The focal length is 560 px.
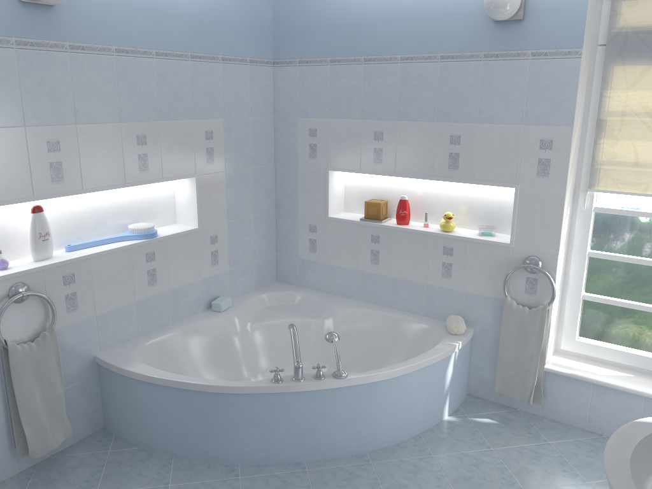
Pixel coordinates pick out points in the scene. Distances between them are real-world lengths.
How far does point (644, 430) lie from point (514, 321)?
1.52 metres

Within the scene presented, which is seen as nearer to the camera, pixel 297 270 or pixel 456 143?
pixel 456 143

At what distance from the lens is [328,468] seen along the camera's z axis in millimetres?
2833

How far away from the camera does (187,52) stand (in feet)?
10.7

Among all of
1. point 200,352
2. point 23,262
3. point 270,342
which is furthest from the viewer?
point 270,342

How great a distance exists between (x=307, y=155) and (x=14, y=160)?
1.86 metres

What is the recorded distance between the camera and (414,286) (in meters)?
3.62

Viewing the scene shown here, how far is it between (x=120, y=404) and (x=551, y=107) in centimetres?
275

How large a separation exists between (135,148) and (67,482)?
1715 mm

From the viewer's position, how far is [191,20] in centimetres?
325

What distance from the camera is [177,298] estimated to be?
137 inches

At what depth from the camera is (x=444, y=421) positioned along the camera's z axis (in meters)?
3.26

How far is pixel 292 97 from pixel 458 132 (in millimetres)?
1212

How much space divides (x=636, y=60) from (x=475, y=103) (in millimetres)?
802

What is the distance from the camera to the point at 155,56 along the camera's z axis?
10.1 feet

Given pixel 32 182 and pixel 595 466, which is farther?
pixel 595 466

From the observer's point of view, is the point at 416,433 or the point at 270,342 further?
the point at 270,342

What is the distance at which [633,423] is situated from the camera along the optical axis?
1.74 metres

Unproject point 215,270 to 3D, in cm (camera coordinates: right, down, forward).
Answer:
(-73, 17, 372)

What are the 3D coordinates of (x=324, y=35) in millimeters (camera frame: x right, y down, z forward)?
(-10, -1334, 3612)

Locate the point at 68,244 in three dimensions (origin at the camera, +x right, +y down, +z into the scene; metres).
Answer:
(-1.36, 0.00, 2.98)

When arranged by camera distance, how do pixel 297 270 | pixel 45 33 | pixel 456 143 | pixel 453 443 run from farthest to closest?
pixel 297 270
pixel 456 143
pixel 453 443
pixel 45 33

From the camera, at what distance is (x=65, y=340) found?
2891mm
